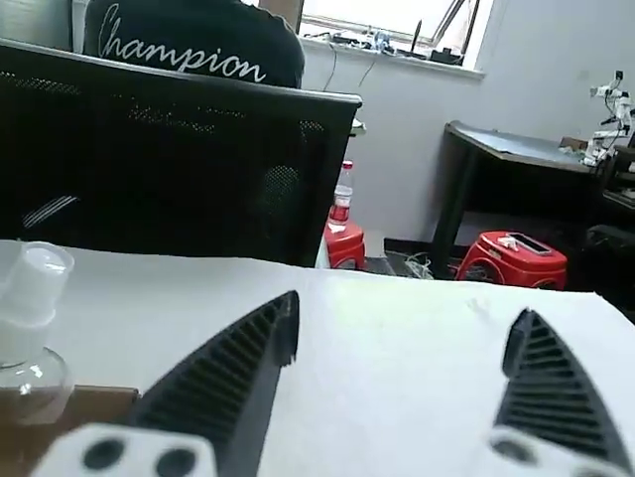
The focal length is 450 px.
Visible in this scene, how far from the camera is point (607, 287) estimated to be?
1.622 m

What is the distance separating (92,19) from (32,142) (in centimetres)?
39.2

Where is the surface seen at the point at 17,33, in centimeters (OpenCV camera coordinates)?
(-101.6, -67.2, 145.1)

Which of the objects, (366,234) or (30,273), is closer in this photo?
(30,273)

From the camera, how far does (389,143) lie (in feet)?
7.004

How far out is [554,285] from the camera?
5.133 ft

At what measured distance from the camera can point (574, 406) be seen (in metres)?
0.092

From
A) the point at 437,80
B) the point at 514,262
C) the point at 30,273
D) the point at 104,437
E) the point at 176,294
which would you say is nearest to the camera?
the point at 104,437

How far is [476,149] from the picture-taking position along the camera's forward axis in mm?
1984

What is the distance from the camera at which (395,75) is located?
203.4 cm

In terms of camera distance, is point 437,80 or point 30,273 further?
point 437,80

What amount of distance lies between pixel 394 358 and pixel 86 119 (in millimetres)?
384

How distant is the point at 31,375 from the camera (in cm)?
17.6

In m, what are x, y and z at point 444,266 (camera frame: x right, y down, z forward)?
(0.559, 0.134, 2.136)

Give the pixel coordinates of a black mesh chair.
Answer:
(180, 169)

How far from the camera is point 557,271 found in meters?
1.541

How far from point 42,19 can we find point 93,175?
1.507m

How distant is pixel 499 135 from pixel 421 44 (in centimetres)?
60.2
